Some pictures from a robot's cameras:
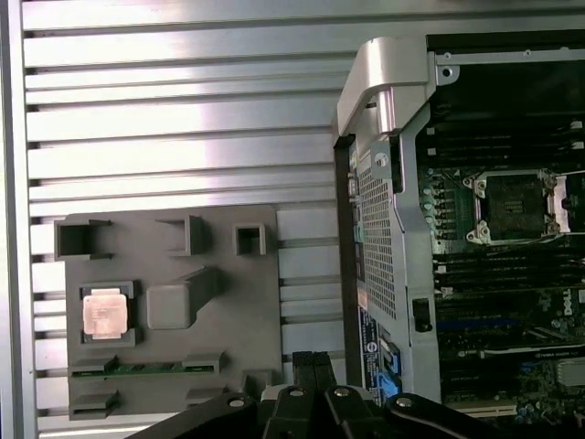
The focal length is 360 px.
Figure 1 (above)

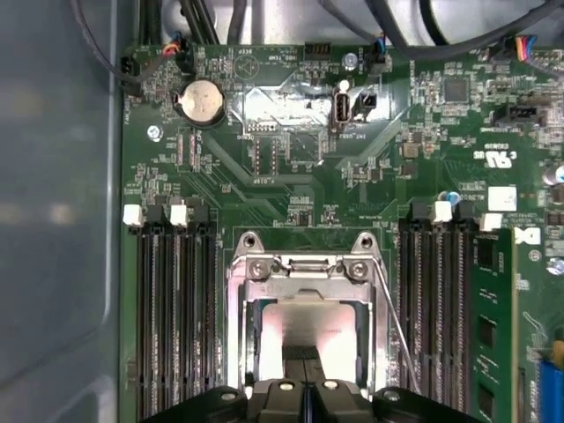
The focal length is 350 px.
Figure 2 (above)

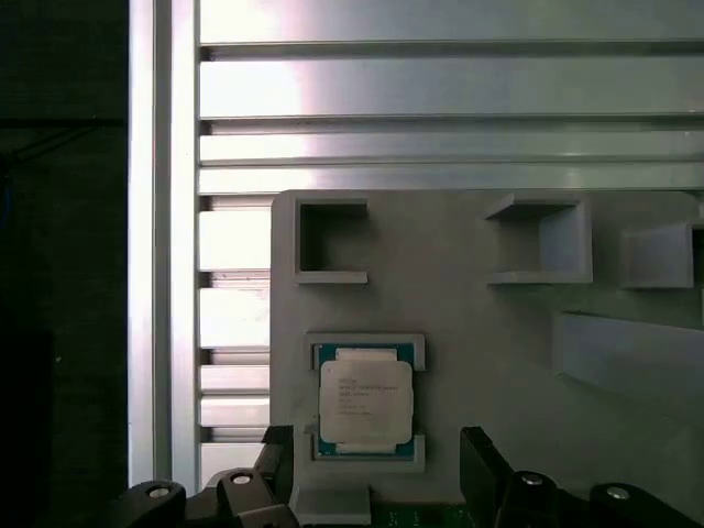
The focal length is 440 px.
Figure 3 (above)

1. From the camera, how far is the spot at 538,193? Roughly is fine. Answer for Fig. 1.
roughly 364 mm
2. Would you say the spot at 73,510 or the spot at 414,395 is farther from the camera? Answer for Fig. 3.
the spot at 73,510
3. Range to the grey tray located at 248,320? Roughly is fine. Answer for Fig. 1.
roughly 373 mm
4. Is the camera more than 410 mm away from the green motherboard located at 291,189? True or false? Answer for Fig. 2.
false
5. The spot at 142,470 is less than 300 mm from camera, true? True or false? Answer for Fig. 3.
true
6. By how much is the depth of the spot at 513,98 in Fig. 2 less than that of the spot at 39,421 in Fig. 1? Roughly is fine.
203 mm
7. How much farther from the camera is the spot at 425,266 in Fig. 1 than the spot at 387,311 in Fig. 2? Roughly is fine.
48 mm
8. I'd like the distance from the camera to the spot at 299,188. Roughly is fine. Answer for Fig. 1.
roughly 384 mm
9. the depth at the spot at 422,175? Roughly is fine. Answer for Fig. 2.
roughly 169 mm
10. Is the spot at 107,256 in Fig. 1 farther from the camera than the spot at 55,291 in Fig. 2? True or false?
true
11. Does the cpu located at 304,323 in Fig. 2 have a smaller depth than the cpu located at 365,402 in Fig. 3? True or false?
true
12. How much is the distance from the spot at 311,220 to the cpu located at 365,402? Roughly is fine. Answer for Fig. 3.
roughly 89 mm
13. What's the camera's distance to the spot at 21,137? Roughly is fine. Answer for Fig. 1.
roughly 381 mm
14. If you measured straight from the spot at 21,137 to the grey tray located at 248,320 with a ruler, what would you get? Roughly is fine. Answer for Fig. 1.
roughly 308 mm
